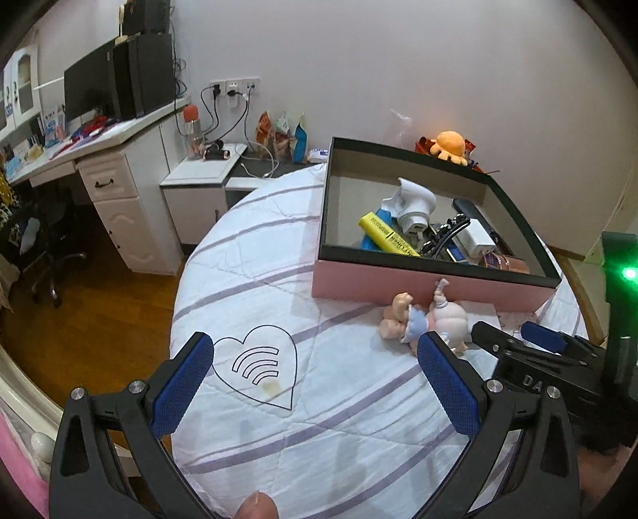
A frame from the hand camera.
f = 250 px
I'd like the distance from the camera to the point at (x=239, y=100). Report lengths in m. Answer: 0.936 m
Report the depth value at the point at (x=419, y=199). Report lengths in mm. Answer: 248 mm
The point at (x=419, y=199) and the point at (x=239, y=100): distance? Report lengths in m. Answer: 1.081 m
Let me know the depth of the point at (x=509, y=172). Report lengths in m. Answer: 1.072 m
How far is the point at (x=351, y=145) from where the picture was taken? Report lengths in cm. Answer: 33.1 cm
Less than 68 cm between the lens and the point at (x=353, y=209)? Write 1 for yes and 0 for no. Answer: 1
